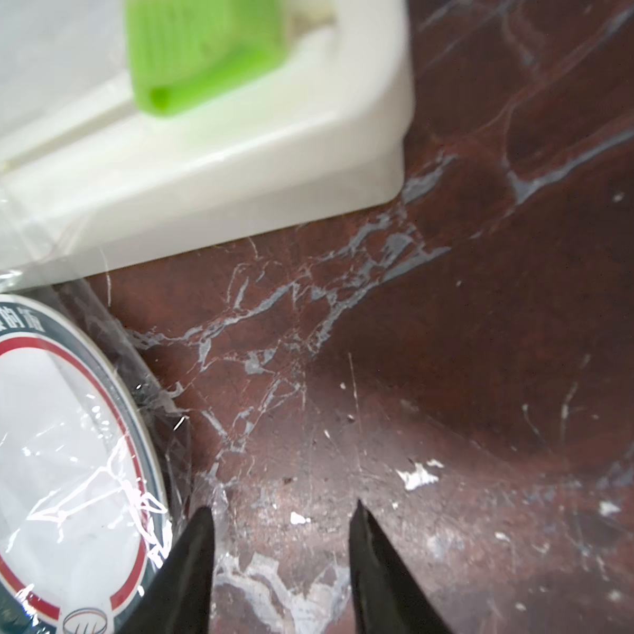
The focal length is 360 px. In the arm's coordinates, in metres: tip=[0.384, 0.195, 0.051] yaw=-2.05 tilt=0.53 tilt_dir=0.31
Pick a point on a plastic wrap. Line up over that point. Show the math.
Plastic wrap: pixel (107, 483)
Going straight down, the gripper lands at: (326, 452)
Gap right in the image ≈ -0.107 m
Gap up in the image ≈ -0.032 m
Image right, in the arm's axes = (cos(yaw), sin(yaw)) = (cos(-2.05), sin(-2.05)) = (-0.461, -0.887)
Image up, in the arm's axes = (-sin(yaw), cos(yaw)) = (0.887, -0.461)
Move = gap right · image right + gap up · image up = -0.107 · (-0.461, -0.887) + (-0.032) · (0.887, -0.461) = (0.021, 0.110) m
Target = tip + move = (0.384, 0.195) + (0.021, 0.110) = (0.405, 0.305) m
Length of the move = √(0.021² + 0.110²) = 0.112 m
Lined up to begin with (within 0.02 m)? 0.112 ≥ 0.02, so no
